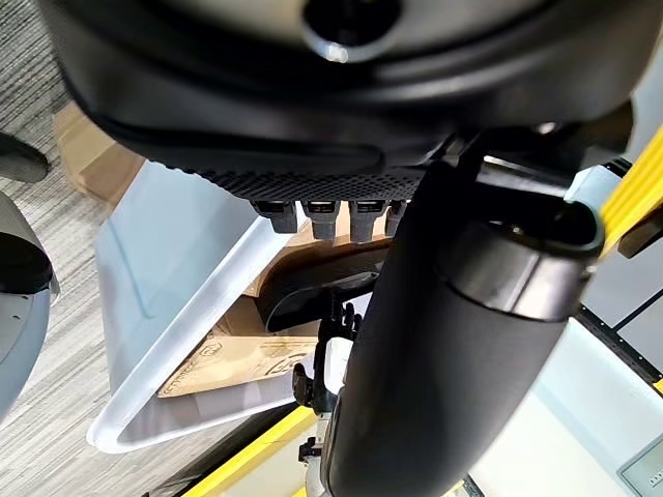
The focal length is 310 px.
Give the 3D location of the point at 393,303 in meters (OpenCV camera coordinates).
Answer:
(0.010, 0.009, 0.066)

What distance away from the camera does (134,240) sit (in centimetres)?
40.0

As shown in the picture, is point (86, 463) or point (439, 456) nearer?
point (439, 456)

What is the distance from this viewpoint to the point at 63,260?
0.65m

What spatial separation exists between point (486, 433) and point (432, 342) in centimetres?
2.8

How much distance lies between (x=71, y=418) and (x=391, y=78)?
1.38 m

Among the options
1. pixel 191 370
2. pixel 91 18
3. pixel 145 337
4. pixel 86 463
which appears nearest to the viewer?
pixel 91 18

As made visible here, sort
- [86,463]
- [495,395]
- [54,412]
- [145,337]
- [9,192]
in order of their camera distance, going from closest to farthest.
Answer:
[495,395] < [145,337] < [9,192] < [54,412] < [86,463]

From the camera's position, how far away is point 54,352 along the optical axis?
78.2 cm

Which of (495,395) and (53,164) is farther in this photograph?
(53,164)

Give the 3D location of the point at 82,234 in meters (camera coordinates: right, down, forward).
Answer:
(-0.532, -0.057, 0.631)

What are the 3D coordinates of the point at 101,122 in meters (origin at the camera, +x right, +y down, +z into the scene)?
(-0.041, -0.023, 0.052)

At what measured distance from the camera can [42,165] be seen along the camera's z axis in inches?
19.87

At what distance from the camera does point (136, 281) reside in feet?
1.23

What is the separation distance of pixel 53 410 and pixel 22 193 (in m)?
0.74

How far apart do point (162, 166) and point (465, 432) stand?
0.45 metres

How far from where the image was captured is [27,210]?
552 millimetres

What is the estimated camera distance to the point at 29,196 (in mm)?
540

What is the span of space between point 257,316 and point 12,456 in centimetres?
118.8

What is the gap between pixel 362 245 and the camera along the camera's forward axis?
442 millimetres

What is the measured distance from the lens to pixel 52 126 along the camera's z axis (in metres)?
0.50

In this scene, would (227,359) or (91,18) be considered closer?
(91,18)

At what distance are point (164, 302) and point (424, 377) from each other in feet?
1.07
